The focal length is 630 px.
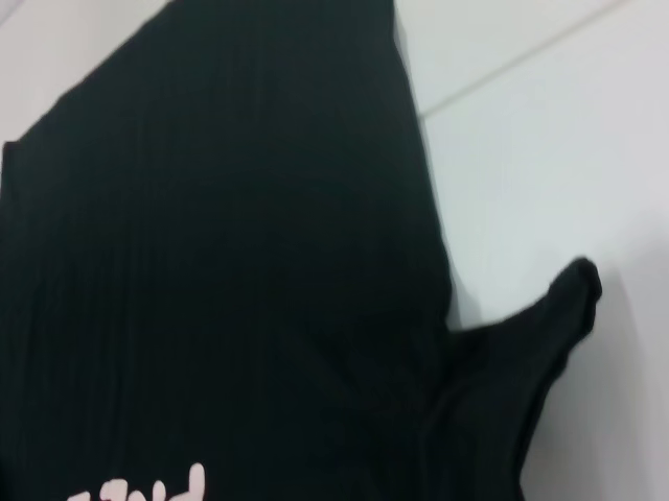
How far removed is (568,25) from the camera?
0.337 metres

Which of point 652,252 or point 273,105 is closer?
point 652,252

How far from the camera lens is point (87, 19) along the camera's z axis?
0.760 meters

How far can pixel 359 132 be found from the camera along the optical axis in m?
0.403

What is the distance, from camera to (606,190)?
29.1cm

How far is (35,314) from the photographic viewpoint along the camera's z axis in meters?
0.586

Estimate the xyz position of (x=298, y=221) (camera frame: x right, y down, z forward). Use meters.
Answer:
(-0.027, -0.020, 0.409)

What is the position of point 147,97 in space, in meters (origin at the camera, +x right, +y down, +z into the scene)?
(-0.181, -0.146, 0.600)

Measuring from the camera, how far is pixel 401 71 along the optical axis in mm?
402

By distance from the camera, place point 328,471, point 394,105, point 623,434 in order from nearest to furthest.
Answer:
point 623,434
point 328,471
point 394,105

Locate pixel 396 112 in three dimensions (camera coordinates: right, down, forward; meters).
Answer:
(0.034, -0.087, 0.391)

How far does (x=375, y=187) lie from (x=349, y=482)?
0.166 meters

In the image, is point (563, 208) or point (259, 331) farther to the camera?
point (259, 331)

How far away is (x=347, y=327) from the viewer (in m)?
0.353

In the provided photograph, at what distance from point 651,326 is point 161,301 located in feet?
1.101

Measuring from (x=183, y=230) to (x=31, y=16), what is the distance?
0.594m

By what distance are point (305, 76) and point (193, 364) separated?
0.217 metres

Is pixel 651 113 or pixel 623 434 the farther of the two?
pixel 651 113

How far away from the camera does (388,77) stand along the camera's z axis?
0.407 m

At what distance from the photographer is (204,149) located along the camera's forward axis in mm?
508

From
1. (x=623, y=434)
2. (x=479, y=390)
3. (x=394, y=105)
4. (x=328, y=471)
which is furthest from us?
(x=394, y=105)

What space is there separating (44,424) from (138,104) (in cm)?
29.7

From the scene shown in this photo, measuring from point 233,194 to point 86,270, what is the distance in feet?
0.596
